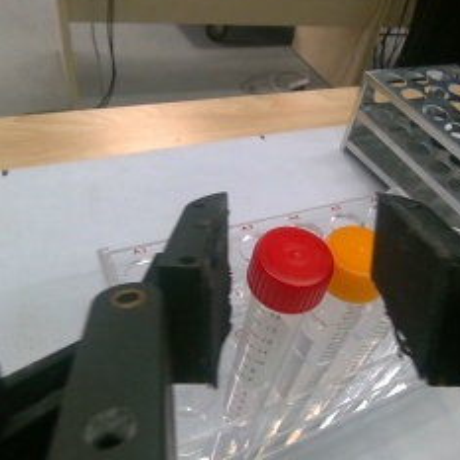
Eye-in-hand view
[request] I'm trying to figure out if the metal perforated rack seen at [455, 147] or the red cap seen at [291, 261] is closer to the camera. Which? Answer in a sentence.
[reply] For the metal perforated rack seen at [455, 147] versus the red cap seen at [291, 261], closer to the camera is the red cap.
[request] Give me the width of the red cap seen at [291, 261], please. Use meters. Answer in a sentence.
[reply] Edge to edge, the red cap seen at [291, 261] spans 0.019 meters.
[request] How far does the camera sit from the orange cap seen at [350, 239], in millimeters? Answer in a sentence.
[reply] Relative to the camera, the orange cap seen at [350, 239] sits at a depth of 122 millimeters.
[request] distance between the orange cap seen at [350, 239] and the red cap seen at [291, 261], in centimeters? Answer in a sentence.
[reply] The straight-line distance between the orange cap seen at [350, 239] and the red cap seen at [291, 261] is 2.6 centimeters.
